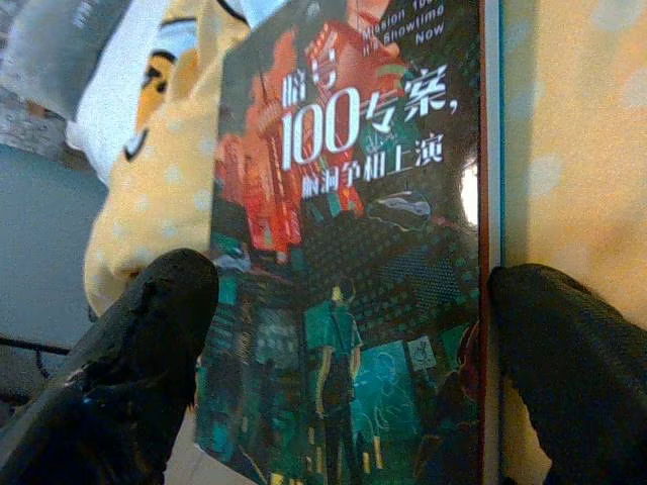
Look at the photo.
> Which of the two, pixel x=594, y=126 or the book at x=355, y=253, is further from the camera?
book at x=355, y=253
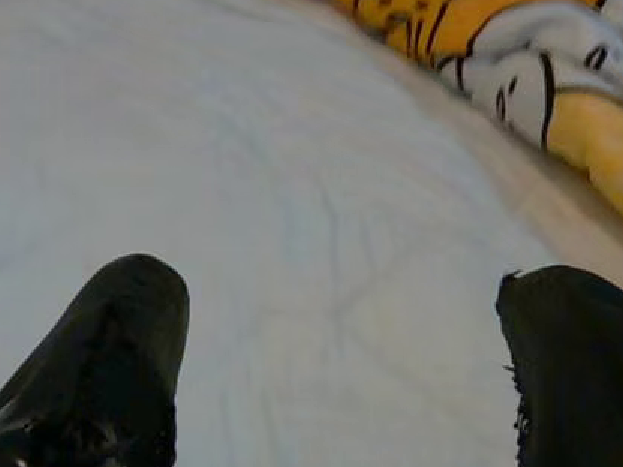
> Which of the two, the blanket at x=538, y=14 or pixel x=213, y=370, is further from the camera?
blanket at x=538, y=14
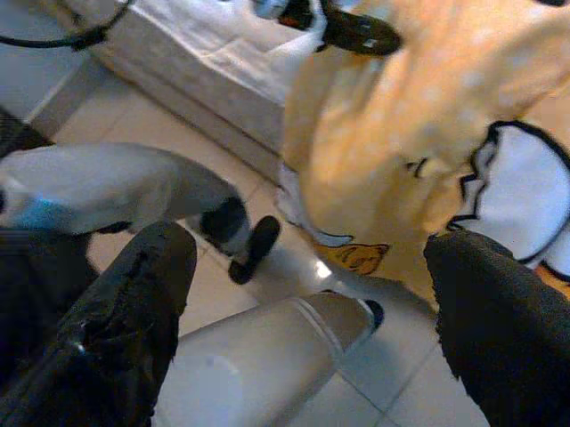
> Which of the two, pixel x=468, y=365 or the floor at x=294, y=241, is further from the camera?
floor at x=294, y=241
